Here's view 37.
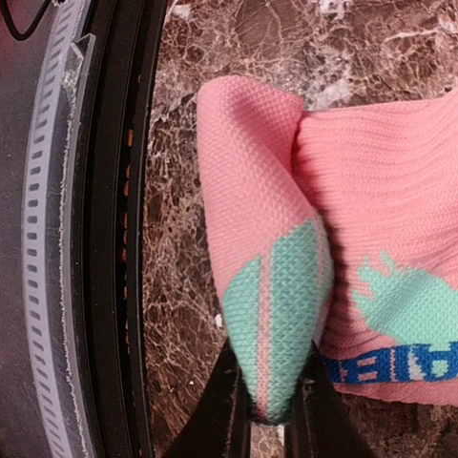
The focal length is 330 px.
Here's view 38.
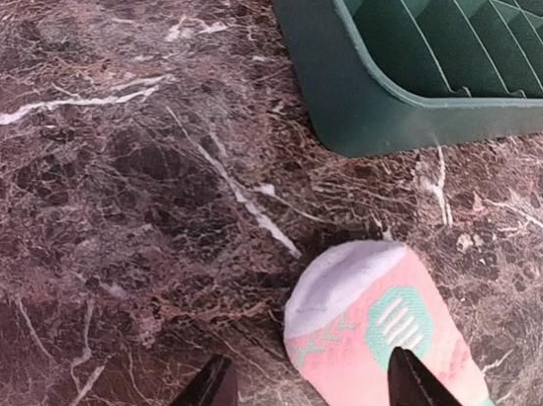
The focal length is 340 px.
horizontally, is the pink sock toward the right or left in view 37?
right
